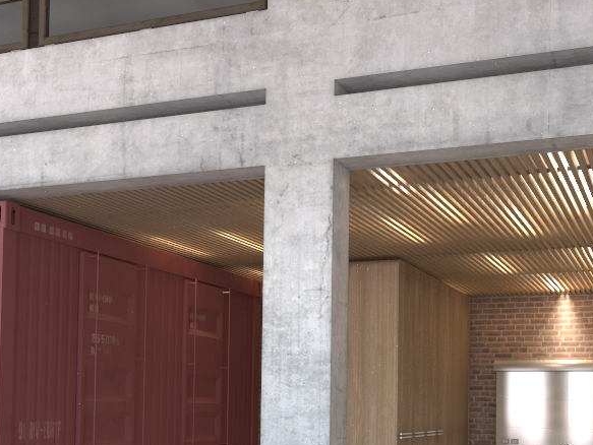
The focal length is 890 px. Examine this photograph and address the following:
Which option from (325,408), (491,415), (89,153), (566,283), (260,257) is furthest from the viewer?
(491,415)

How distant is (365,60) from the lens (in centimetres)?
641

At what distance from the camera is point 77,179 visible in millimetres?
7215

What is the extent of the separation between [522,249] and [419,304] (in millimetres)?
1719

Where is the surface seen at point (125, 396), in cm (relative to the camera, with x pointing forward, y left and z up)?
(891, 173, -175)

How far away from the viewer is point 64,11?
7695 millimetres

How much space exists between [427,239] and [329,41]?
3.26 metres

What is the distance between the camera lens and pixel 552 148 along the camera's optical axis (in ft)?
19.7

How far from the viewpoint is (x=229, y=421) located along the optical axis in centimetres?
1092

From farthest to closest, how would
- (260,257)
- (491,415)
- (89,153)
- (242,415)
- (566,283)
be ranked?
(491,415) > (566,283) > (242,415) > (260,257) > (89,153)

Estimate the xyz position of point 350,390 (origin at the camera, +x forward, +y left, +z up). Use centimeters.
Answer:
(1006, -62, -192)

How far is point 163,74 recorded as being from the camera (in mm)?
7065

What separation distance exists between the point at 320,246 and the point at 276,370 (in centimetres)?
92

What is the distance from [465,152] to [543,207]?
1.86m

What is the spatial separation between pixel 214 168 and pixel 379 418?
4326 millimetres

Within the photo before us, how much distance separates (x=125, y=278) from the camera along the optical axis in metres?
9.07

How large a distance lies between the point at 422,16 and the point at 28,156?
10.9 ft

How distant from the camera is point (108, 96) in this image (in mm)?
7239

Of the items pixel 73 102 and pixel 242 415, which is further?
pixel 242 415

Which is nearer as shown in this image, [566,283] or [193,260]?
[193,260]

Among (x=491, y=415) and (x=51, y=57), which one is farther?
(x=491, y=415)

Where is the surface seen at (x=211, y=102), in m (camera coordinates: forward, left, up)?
(7.01, 0.64, 0.89)

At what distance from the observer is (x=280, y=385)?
6.19 m
